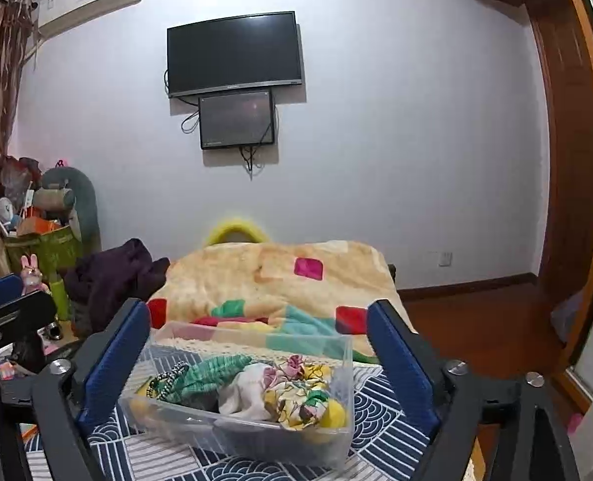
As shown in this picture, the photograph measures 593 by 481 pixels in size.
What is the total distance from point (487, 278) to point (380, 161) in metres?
1.138

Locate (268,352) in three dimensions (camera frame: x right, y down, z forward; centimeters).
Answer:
(-3.9, 17.0, 44.6)

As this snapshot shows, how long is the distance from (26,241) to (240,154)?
130.7 centimetres

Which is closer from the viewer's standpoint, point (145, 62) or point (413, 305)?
point (145, 62)

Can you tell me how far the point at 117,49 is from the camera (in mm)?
1369

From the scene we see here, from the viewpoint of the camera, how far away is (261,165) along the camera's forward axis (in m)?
1.599

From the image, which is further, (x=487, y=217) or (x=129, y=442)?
(x=487, y=217)

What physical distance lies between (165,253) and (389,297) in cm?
137.8

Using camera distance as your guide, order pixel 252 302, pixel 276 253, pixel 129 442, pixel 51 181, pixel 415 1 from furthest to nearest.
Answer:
pixel 51 181
pixel 415 1
pixel 276 253
pixel 252 302
pixel 129 442

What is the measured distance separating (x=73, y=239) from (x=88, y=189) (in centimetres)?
31.9

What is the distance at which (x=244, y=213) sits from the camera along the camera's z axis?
1668 mm

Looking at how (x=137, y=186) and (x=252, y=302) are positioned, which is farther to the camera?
(x=137, y=186)

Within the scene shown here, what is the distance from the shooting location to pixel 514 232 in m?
1.741

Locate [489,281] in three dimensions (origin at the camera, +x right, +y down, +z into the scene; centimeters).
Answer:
(134.9, 29.3, 182.3)

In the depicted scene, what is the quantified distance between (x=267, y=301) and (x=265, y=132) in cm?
103.5

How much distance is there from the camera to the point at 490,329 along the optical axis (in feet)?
4.675

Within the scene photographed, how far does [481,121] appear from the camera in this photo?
60.64 inches

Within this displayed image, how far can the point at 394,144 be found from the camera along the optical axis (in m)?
1.579

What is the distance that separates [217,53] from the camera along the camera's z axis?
136.3cm

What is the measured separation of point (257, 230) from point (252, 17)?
118.9 cm

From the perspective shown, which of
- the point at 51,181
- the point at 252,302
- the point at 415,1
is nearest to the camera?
the point at 252,302

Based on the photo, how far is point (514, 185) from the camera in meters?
1.651

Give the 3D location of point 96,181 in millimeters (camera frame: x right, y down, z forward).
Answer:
(-1226, -356, 1584)
